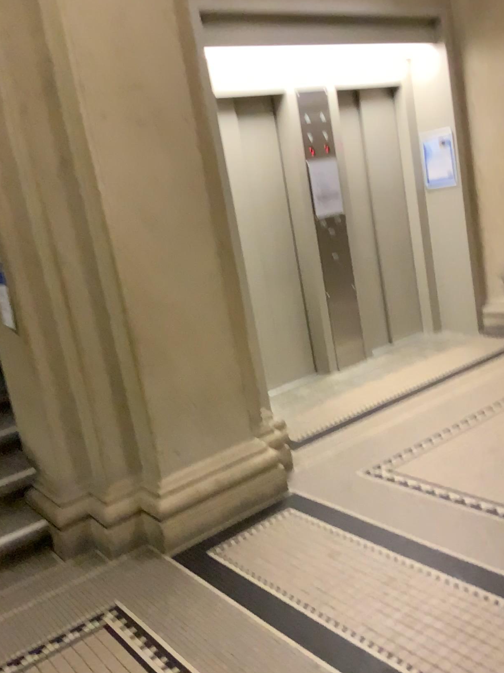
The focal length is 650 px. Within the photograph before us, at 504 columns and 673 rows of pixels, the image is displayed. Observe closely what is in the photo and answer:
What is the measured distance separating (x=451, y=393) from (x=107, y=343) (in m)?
2.35

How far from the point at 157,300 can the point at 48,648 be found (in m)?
1.44

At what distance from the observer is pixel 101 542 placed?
301 cm

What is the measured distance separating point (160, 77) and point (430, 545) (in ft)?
7.50

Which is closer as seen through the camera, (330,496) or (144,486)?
(144,486)

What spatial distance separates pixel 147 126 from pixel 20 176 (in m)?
0.60

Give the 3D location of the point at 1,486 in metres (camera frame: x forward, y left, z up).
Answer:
(3.30, 1.27, -0.76)

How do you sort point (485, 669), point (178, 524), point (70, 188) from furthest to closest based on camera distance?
point (178, 524) > point (70, 188) > point (485, 669)

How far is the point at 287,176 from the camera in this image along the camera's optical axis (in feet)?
16.3

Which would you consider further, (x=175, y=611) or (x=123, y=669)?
(x=175, y=611)

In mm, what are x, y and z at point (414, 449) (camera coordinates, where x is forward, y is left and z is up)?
(3508, -865, -601)

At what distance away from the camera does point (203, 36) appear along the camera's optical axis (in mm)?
4082

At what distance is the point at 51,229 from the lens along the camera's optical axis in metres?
2.85

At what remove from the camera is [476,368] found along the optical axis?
4641 mm

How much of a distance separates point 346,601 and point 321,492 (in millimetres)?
896

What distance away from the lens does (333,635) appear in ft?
7.15

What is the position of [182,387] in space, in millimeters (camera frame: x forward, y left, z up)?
(3045, 327, -237)

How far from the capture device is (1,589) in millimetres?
2855

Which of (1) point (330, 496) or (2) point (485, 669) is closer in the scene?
(2) point (485, 669)

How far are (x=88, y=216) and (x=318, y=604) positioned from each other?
182cm

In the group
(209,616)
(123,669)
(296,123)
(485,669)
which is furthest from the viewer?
(296,123)

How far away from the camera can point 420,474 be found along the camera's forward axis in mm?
3214

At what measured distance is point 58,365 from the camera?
3000mm
